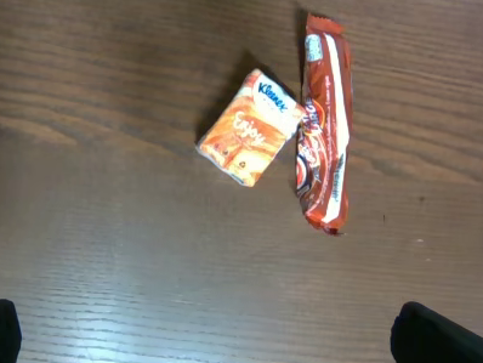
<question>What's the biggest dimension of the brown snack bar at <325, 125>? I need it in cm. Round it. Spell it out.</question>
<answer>Seventeen centimetres</answer>
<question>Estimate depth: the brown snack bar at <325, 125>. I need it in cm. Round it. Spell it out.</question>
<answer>Thirty centimetres</answer>
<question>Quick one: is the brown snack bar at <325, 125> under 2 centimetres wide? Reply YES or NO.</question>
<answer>NO</answer>
